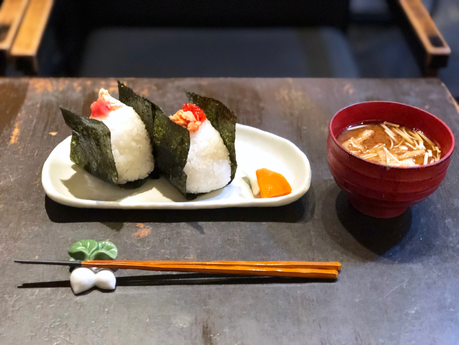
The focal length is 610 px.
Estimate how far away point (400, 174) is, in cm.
44.0
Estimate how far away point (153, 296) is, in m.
0.433
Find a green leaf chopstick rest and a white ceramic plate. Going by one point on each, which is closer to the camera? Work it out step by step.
Green leaf chopstick rest: pixel (92, 274), depth: about 43.8 cm
White ceramic plate: pixel (166, 196), depth: about 50.8 cm
Depths: 43.8 < 50.8
Closer to the camera: green leaf chopstick rest
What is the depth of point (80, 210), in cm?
49.2
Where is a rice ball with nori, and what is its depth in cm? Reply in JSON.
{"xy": [125, 137], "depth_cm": 49.5}
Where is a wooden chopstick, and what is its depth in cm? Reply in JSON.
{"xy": [212, 266], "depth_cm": 44.4}
